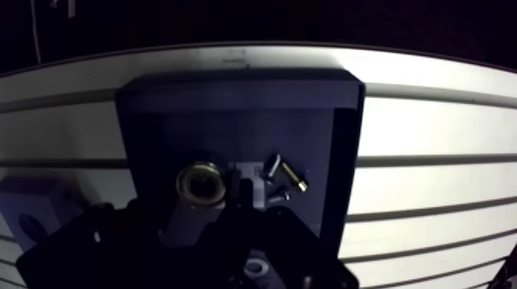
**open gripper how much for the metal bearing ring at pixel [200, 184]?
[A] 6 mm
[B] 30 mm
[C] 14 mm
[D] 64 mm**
B

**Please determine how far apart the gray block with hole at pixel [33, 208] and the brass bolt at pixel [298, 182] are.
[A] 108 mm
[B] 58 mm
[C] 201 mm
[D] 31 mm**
C

